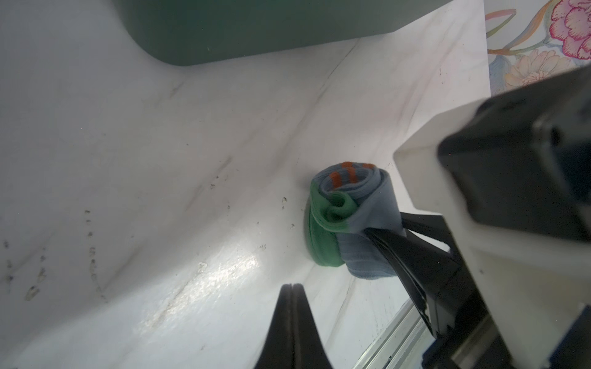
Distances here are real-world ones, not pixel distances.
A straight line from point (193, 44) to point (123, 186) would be 0.082m long.
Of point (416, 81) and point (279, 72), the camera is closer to point (279, 72).
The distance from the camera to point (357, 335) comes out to 0.228m.
